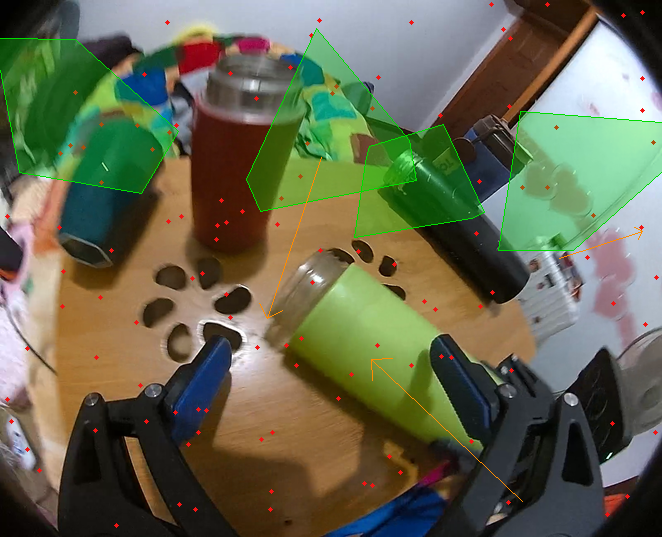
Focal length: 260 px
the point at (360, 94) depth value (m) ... 1.508
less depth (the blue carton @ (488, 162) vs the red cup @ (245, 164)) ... red cup
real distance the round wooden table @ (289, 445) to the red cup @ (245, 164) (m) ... 0.161
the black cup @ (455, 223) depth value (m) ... 0.253
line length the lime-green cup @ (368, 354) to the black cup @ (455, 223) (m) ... 0.199
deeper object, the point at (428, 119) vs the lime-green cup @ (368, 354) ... point at (428, 119)
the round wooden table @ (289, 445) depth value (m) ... 0.124
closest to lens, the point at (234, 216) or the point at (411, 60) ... point at (234, 216)
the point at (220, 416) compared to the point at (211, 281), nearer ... point at (220, 416)
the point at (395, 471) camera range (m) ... 0.133
